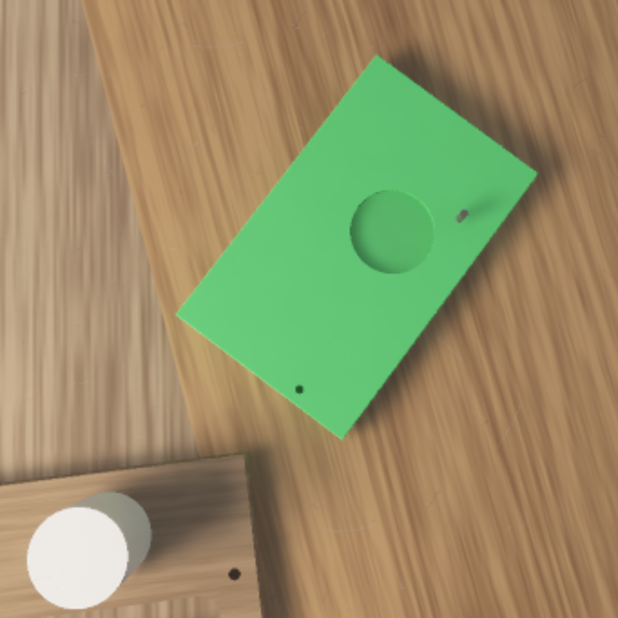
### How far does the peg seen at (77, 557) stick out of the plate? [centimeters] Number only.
5.1

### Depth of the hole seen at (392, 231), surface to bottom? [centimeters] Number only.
0.4

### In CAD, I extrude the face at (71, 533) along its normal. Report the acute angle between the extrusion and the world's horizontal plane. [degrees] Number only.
90

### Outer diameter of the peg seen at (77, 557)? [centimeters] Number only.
4.3

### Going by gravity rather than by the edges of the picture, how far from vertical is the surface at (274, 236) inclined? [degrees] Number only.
90

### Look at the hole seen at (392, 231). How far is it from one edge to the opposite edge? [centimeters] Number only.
4.4

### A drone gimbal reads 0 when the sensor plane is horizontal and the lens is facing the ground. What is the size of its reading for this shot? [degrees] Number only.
5

